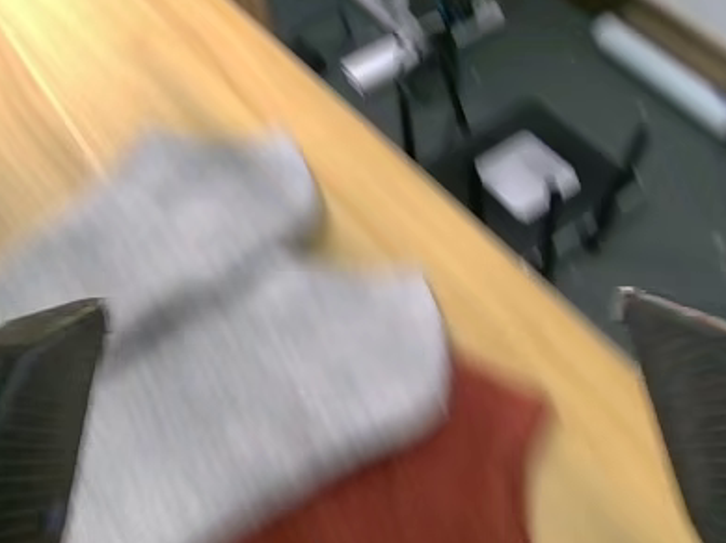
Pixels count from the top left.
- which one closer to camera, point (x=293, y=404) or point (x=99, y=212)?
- point (x=293, y=404)
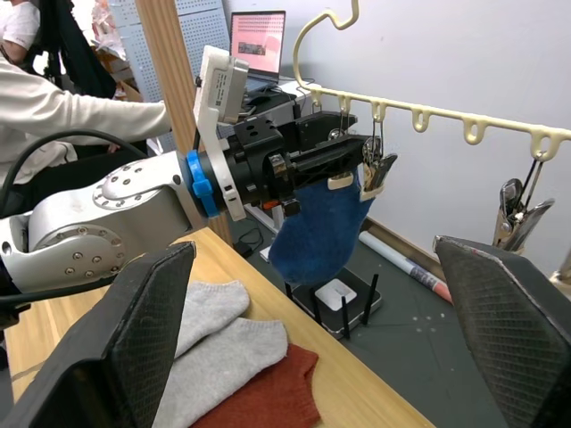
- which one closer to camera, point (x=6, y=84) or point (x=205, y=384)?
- point (x=205, y=384)
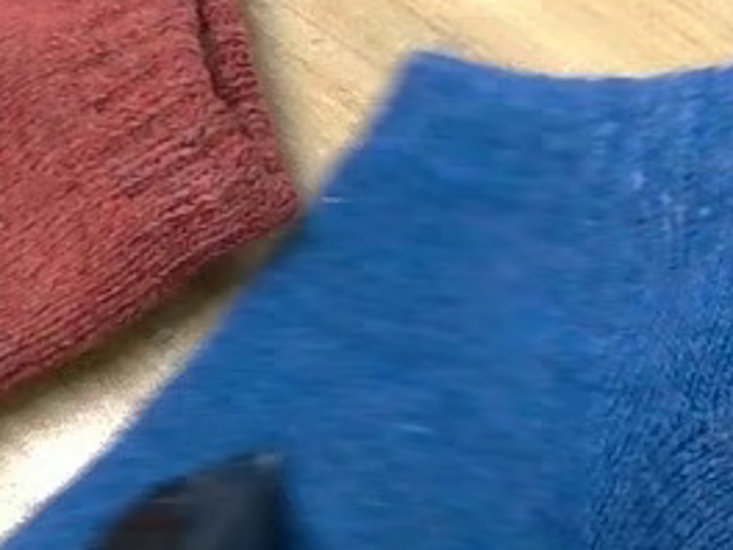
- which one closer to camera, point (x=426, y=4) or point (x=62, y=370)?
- point (x=62, y=370)
